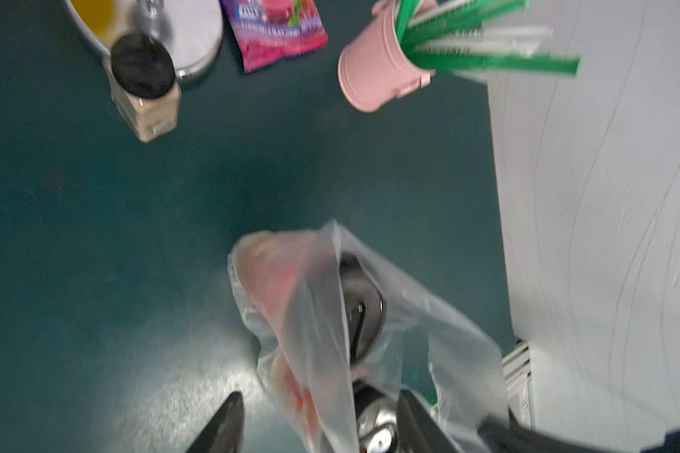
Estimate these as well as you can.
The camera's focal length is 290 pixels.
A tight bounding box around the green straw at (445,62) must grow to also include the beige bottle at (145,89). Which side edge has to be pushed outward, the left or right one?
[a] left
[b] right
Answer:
a
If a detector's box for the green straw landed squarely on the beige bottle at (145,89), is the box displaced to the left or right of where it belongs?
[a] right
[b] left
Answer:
b
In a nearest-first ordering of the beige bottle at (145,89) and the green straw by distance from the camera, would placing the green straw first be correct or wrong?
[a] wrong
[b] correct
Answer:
a
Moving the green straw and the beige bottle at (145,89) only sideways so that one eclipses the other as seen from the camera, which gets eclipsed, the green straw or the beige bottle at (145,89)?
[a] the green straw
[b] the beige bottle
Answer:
a
